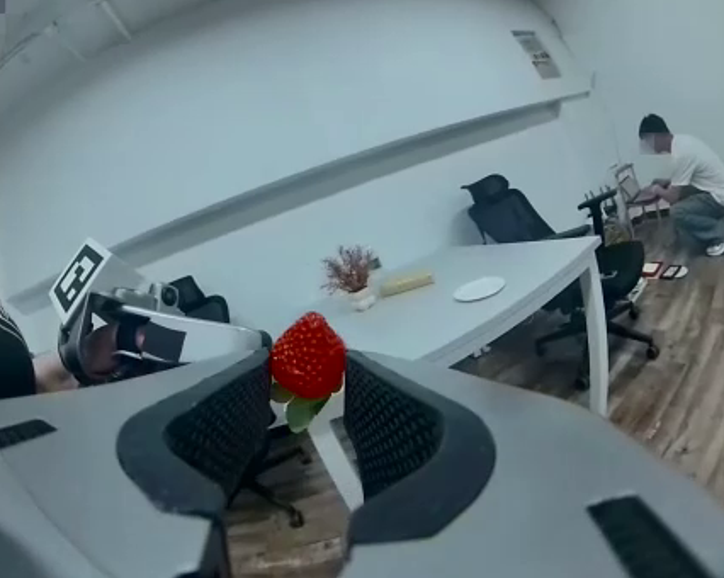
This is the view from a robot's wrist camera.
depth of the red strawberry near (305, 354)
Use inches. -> 4.6
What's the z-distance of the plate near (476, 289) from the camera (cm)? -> 77.4
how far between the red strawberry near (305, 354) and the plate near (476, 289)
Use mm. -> 754
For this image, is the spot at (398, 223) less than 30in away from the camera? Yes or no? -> no
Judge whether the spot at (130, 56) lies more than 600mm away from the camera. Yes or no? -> yes
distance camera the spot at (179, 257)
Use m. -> 1.238
